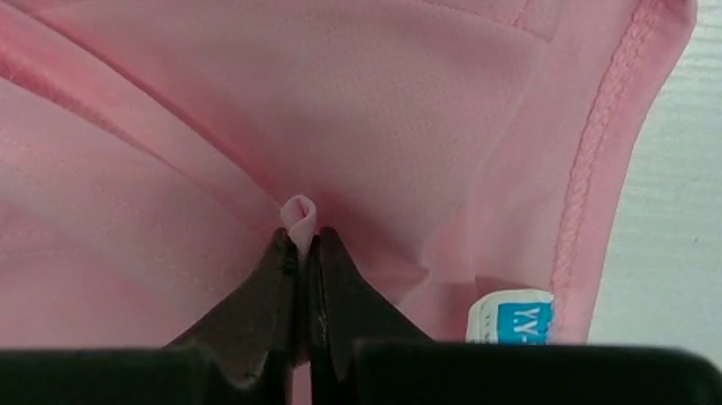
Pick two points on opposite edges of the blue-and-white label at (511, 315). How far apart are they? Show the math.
Physical size ≈ 2.1 cm
Endpoints: (468, 315), (554, 315)
Size in the image = 554 - 468 = 86 px
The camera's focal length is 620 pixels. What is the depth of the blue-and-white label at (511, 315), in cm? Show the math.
Depth = focal length × physical size / size in the image = 620 × 2.1 / 86 = 15.1 cm
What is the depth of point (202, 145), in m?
0.15
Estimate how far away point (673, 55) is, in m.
0.14
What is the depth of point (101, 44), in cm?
15.3
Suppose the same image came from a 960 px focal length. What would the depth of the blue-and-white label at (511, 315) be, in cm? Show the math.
Depth = focal length × physical size / size in the image = 960 × 2.1 / 86 = 23.4 cm
